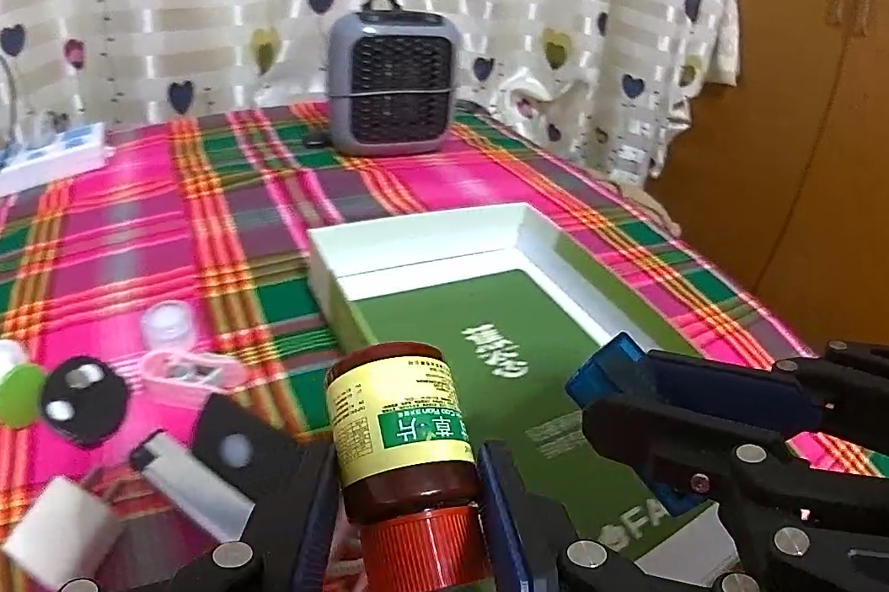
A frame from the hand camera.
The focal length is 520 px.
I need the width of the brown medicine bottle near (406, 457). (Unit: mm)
Around 29 mm.
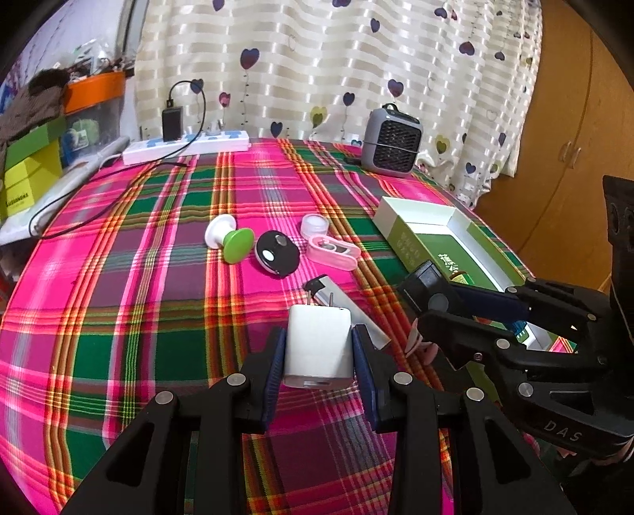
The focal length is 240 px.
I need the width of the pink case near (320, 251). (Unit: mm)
Around 26 mm.
